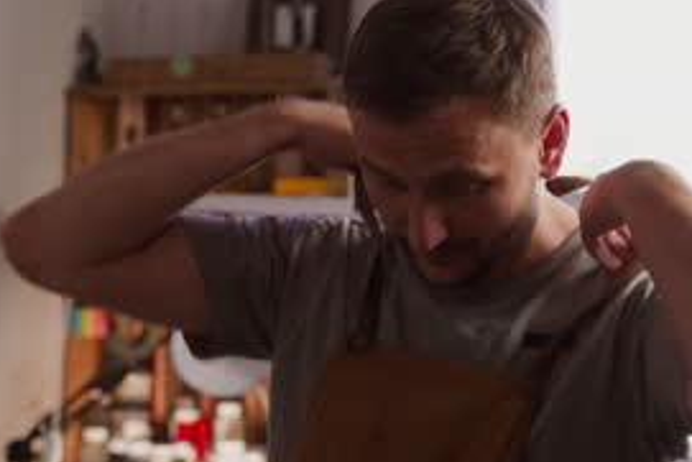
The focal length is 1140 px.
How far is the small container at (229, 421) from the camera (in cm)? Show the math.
Opposite edges: (229, 400), (229, 441)
True size ≈ 9.9 cm
Size in the image = 441 - 400 = 41 px
Depth = focal length × true size / size in the image = 1140 × 9.9 / 41 = 275.3 cm
